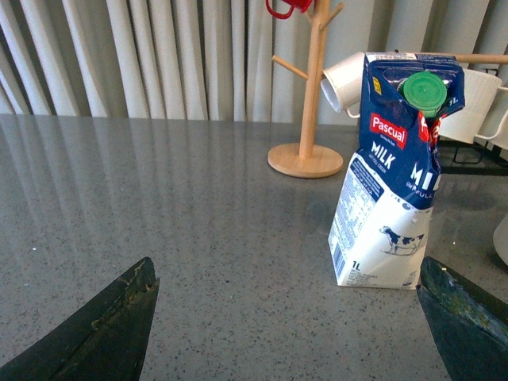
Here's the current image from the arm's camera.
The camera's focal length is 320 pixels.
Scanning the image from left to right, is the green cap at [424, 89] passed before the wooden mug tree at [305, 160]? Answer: no
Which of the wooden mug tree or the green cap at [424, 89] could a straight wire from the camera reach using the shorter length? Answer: the green cap
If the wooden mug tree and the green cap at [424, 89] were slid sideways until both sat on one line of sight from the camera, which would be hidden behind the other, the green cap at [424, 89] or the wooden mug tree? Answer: the wooden mug tree
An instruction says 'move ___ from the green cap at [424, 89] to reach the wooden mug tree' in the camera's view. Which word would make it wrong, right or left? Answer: right
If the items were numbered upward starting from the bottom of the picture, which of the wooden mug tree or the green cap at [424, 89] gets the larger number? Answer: the green cap
